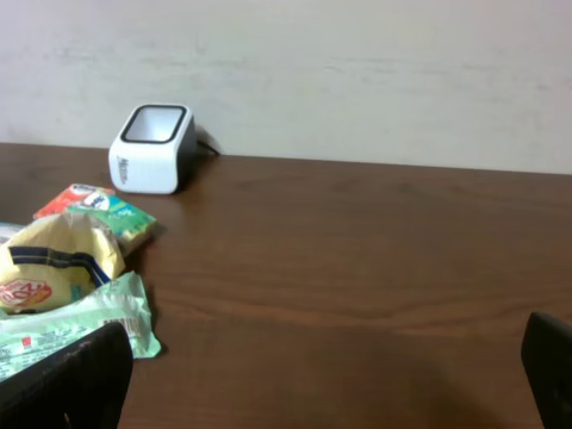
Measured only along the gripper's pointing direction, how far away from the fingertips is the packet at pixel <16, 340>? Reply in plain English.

The packet at pixel <16, 340> is 13.0 cm ahead.

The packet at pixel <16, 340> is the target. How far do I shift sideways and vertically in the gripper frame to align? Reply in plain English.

It's 20.9 cm left and 11.8 cm down.

